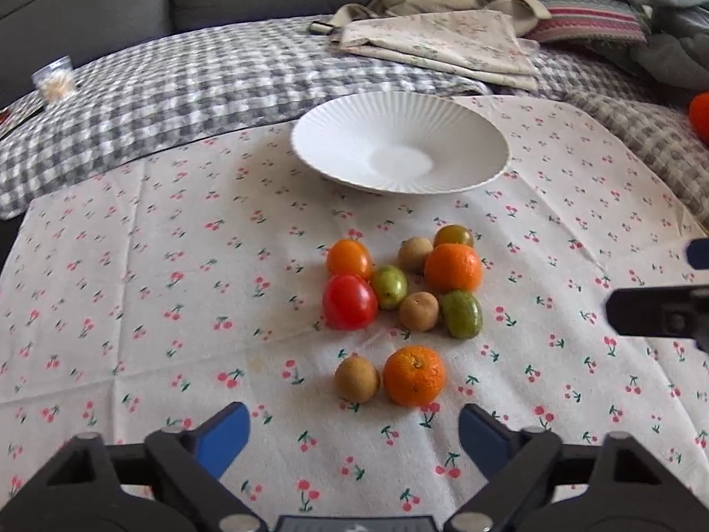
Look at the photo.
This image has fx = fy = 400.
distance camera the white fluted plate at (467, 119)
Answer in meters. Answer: Close to 0.388 meters.
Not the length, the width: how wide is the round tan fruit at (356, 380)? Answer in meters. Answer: The round tan fruit at (356, 380): about 0.026 meters.
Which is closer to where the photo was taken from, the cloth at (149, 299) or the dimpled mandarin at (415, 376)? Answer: Closer: the dimpled mandarin
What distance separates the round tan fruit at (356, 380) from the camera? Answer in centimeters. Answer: Estimated at 22.3 centimeters.
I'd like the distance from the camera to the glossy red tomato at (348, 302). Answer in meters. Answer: Around 0.247 meters.
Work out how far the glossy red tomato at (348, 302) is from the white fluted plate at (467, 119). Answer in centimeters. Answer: 28.4 centimeters
